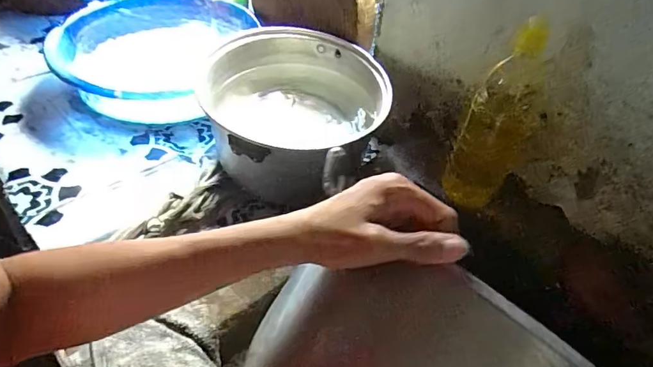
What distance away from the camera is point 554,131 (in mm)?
552

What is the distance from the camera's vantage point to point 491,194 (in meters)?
0.642

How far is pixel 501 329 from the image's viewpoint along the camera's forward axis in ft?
0.992

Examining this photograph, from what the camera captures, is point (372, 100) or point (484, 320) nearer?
point (484, 320)

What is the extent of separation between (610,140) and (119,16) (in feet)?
2.955

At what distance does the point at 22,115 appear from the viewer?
2.495 feet

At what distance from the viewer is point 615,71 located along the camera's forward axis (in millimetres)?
468

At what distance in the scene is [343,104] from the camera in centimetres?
74.5

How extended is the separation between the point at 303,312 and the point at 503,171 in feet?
1.300

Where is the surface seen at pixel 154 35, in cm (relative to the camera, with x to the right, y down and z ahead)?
(-35.8, -31.0, 92.3)

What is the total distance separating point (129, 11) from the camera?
0.913 m

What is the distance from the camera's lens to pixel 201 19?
3.119 feet

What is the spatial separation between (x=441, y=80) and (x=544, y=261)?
302 mm

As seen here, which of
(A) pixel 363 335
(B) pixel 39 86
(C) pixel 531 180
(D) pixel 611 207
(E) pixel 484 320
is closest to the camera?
(E) pixel 484 320

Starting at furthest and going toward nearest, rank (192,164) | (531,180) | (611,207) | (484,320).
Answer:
(192,164) > (531,180) > (611,207) > (484,320)

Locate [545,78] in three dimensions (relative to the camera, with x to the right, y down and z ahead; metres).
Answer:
(0.267, -0.128, 0.522)

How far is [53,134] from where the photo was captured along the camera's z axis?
28.63 inches

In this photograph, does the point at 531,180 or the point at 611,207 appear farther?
the point at 531,180

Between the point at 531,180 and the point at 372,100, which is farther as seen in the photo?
the point at 372,100

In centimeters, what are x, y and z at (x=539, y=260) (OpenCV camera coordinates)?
(30.9, 11.1, 62.5)

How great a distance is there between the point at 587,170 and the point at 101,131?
73.6 centimetres

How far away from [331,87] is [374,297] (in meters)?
0.480

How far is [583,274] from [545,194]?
0.389 ft
